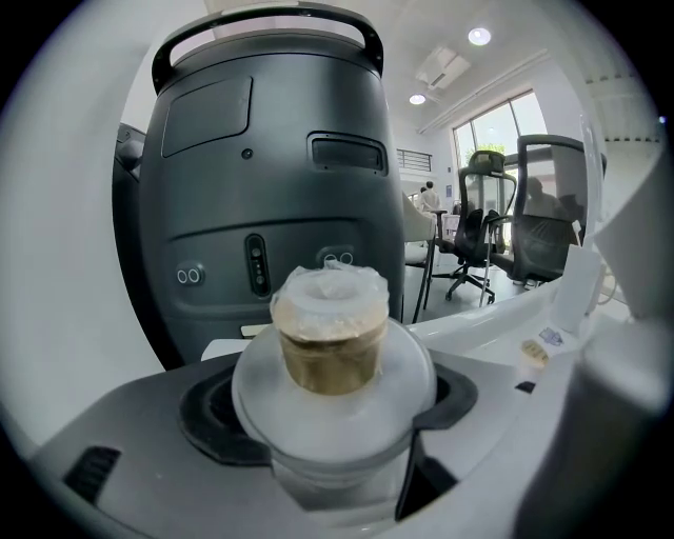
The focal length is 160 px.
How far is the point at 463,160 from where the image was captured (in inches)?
147.59

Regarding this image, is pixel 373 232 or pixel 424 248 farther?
pixel 424 248

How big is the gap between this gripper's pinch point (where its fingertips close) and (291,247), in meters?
0.144

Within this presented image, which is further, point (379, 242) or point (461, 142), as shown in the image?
point (461, 142)

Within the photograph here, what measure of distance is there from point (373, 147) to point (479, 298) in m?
1.567

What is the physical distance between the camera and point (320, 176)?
0.639 ft

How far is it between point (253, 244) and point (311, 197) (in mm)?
99

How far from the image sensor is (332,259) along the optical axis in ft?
0.744

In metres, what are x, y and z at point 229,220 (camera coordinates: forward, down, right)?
(0.183, -0.064, -0.138)

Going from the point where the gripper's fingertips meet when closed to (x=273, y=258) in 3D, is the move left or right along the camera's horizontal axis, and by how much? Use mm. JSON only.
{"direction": "left", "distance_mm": 90}

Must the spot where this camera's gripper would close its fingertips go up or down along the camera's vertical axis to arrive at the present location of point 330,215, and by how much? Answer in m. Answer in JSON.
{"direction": "up", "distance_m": 0.128}

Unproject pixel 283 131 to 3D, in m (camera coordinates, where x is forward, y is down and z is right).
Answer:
(0.167, -0.184, -0.067)

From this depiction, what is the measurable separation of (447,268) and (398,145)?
5.155 meters

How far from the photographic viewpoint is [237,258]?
0.196 m

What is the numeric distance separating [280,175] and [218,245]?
125 millimetres

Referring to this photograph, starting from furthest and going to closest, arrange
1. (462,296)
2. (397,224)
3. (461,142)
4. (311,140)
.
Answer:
(461,142), (462,296), (397,224), (311,140)

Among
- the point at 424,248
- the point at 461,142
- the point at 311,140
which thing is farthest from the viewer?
the point at 461,142

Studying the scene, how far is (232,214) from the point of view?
0.182 meters

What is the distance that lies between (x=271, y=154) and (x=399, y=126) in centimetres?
670.0

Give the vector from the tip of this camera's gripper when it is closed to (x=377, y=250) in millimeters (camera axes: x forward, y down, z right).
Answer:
(143, -85, 62)

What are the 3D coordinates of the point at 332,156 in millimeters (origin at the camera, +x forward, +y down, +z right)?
(192, -156, -3)

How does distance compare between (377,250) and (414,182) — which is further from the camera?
(414,182)

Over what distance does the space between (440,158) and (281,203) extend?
268.27 inches

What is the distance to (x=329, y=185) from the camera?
20.1cm

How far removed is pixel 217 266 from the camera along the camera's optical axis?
0.633 ft

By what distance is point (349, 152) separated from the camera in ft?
0.649

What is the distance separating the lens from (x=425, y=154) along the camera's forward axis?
457.6cm
